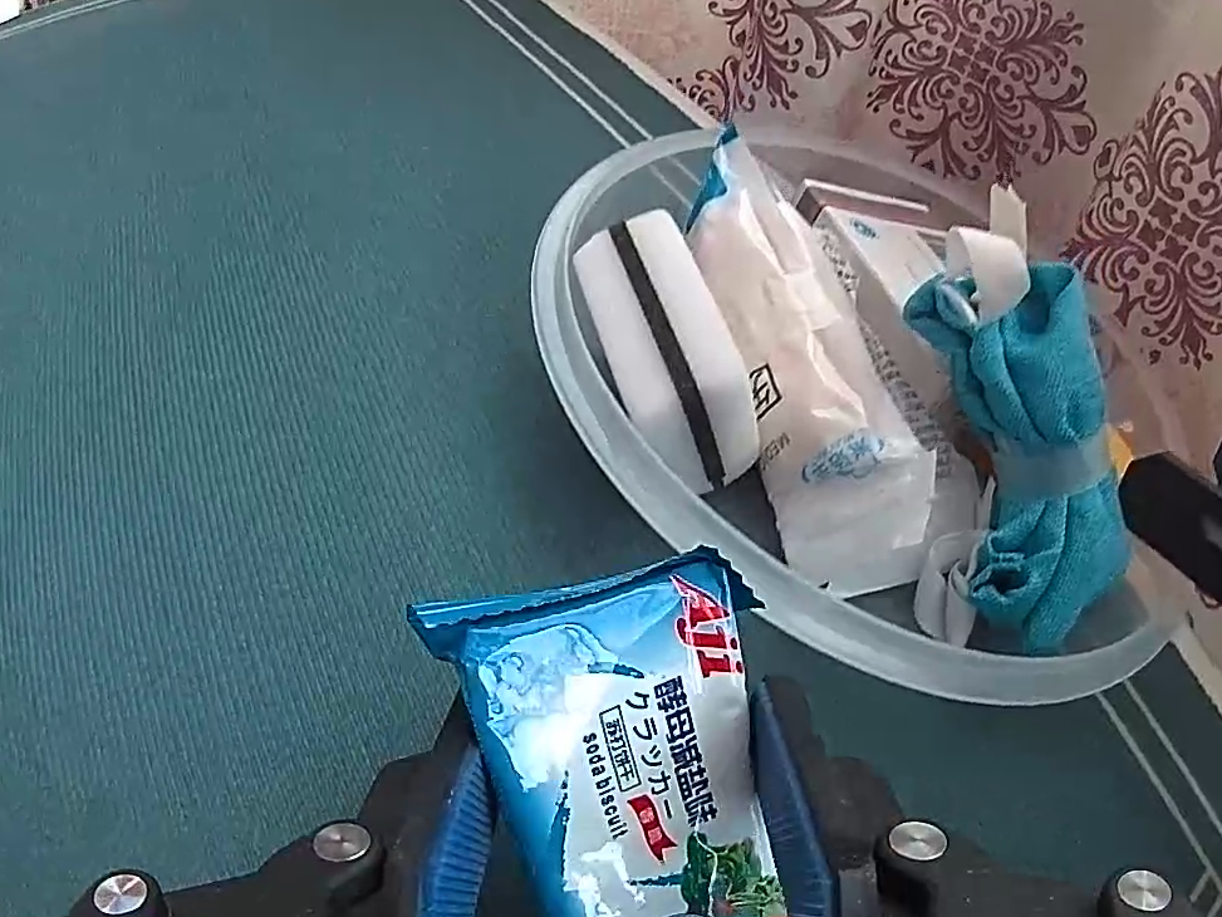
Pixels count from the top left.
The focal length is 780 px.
The overall length of the white sponge block seen at x=670, y=349 works out to 71 millimetres.
Comparing how far the white sponge block seen at x=670, y=349 and the blue soda biscuit packet are from the camera, the nearer is the blue soda biscuit packet.
The distance separating the white sponge block seen at x=670, y=349 and the blue soda biscuit packet seen at x=607, y=700 is roughly 89 millimetres.
